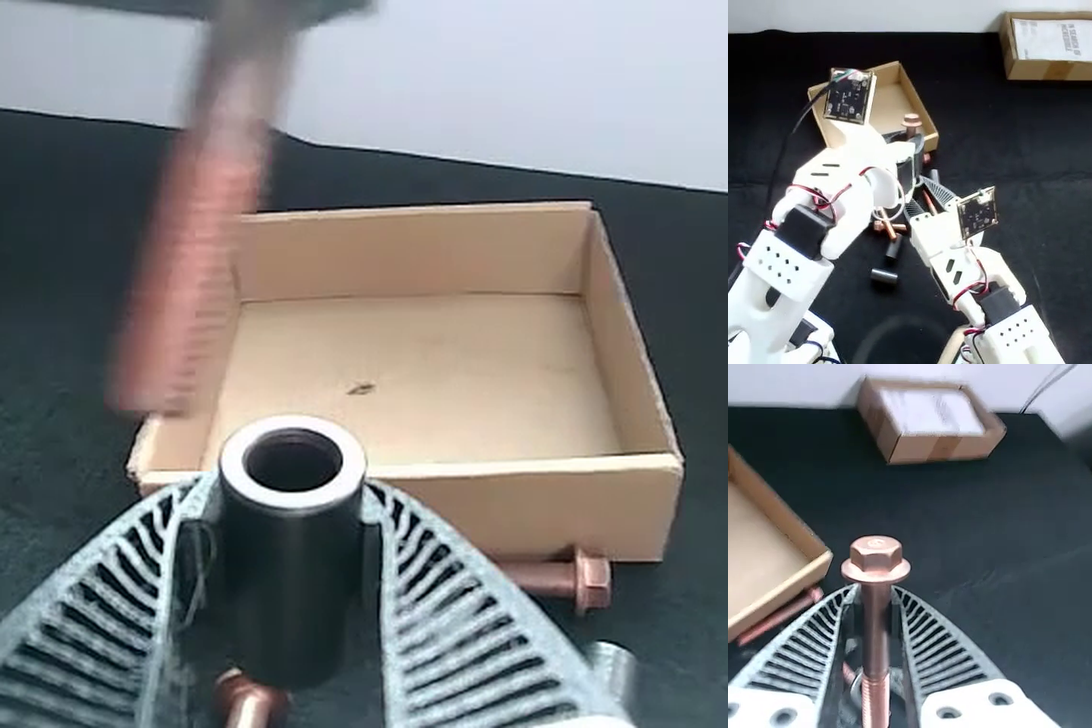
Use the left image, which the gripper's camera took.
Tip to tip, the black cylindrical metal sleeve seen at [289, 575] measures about 4.2 centimetres.
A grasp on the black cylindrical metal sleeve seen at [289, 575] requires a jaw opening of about 2.0 centimetres.
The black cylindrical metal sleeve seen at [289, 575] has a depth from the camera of 11.7 centimetres.
